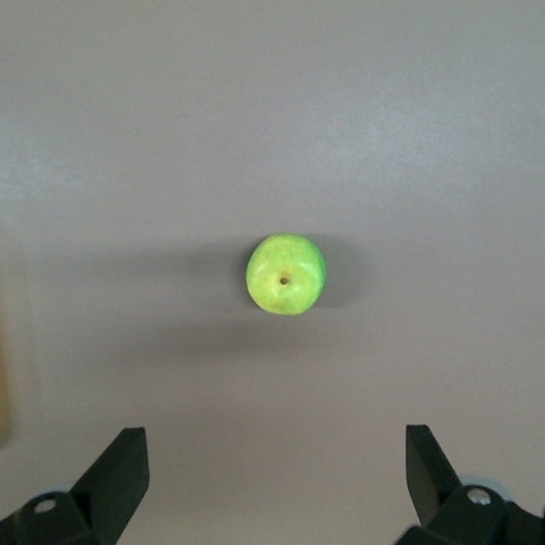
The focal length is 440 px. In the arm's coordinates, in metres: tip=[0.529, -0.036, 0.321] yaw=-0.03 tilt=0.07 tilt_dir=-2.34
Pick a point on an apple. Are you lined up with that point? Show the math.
Apple: pixel (286, 266)
Going straight down, the gripper lands at: (304, 291)
Error right in the image ≈ -0.016 m
Error up in the image ≈ 0.025 m
Image right, in the arm's axes = (cos(yaw), sin(yaw)) = (cos(-0.03), sin(-0.03)) = (1.000, -0.030)
Image up, in the arm's axes = (-sin(yaw), cos(yaw)) = (0.030, 1.000)
Move = error right × image right + error up × image up = -0.016 × (1.000, -0.030) + 0.025 × (0.030, 1.000) = (-0.015, 0.025) m
Target = tip + move = (0.529, -0.036) + (-0.015, 0.025) = (0.514, -0.011) m
Distance to move = √((-0.015)² + 0.025²) = 0.029 m
Lined up (within 0.02 m)? 0.029 ≥ 0.02, so no
